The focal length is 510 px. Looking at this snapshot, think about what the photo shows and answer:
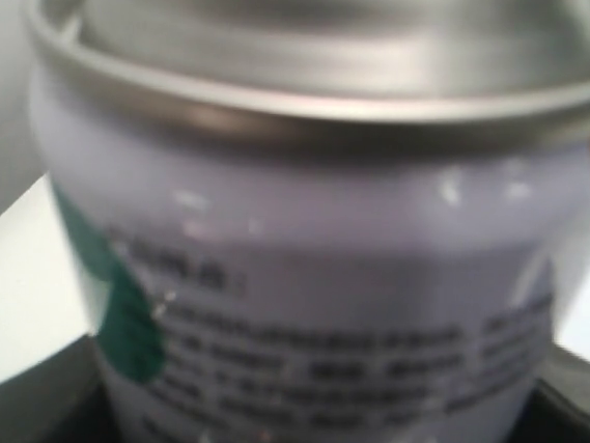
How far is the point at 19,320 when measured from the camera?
0.34 m

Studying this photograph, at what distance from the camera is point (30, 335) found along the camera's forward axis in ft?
1.10

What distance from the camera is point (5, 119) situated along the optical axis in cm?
44.7

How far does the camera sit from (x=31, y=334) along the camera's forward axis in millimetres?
335

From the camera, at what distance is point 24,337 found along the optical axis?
33.5 centimetres

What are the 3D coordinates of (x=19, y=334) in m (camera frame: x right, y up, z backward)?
(-0.178, -0.073, -0.337)

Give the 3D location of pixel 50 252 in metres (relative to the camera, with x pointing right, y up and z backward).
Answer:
(-0.170, -0.021, -0.360)

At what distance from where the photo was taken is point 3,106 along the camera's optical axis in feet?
1.44

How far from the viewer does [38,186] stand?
0.39 m

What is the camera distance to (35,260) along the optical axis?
360mm

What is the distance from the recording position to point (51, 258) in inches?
14.05
